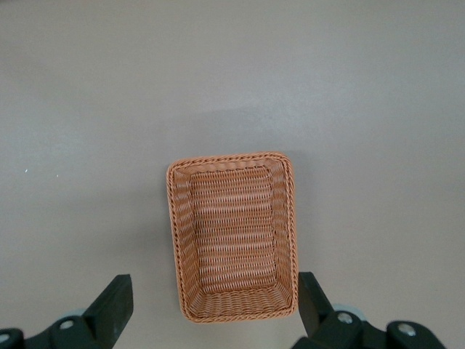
Q: how much do we shift the wrist sideways to center the fingers on the basket at (231, 201)
Answer in centimeters.
A: 0.9 to the right
Q: From the camera, how far is the basket at (231, 201) (centimeters)?
A: 60.3
